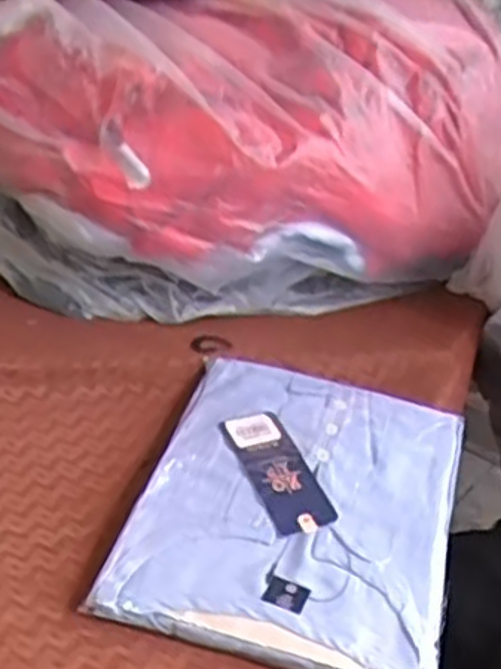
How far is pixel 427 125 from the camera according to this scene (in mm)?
753

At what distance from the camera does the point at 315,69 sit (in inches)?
28.31

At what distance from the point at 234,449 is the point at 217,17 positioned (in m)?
0.38

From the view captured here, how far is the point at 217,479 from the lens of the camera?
0.60 meters

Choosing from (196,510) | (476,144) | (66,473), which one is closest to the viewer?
(196,510)

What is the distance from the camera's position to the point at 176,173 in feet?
2.18

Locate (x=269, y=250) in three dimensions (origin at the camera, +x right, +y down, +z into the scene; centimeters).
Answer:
(1.6, -7.0, 71.0)

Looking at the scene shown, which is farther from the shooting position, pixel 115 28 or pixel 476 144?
pixel 476 144

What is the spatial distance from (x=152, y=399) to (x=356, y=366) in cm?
18.2

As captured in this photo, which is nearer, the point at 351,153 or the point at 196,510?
the point at 196,510

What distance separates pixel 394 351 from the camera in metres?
0.76

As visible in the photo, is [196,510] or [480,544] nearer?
[196,510]

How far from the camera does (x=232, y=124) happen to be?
66.2 centimetres

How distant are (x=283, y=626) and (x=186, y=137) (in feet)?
1.21

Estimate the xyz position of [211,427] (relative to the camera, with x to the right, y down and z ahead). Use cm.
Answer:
(-2.9, 7.0, 63.9)

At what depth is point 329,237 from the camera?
72.0 cm

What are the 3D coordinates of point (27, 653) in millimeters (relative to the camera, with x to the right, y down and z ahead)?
(-133, 190, 507)

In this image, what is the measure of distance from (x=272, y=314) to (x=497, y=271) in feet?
0.68

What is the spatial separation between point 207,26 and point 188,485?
394 millimetres

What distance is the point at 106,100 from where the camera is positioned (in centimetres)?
66.5

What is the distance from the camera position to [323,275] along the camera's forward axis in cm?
78.4

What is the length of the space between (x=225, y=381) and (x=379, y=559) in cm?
20.5

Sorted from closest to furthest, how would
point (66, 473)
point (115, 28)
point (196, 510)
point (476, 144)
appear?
1. point (196, 510)
2. point (66, 473)
3. point (115, 28)
4. point (476, 144)
